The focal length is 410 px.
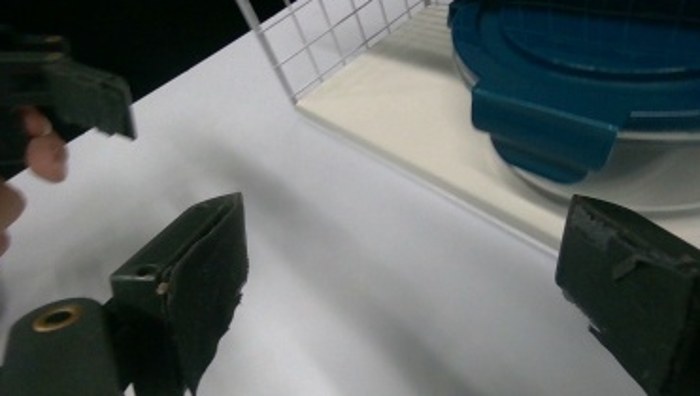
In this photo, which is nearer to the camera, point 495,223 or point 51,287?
point 495,223

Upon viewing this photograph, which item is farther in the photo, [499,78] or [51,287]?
[51,287]

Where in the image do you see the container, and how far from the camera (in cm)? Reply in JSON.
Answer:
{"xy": [612, 78], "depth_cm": 13.0}

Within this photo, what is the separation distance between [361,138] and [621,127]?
0.535 feet

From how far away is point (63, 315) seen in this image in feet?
0.203

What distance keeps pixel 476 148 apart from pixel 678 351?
6.68 inches

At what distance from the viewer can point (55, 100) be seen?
17.2cm

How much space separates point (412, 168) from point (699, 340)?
17.8 centimetres

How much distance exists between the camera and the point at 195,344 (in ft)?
0.232

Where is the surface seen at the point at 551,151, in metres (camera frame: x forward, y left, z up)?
(0.134, -0.067, 0.015)

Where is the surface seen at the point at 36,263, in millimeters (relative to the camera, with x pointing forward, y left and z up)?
(301, 226, -47)

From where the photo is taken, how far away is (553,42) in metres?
0.153

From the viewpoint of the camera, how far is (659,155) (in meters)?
0.181

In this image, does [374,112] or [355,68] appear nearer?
[374,112]

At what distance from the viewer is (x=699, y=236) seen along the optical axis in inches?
6.04

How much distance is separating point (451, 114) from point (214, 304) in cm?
20.3

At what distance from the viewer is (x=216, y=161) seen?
1.045ft

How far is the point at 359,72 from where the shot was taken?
1.024 ft
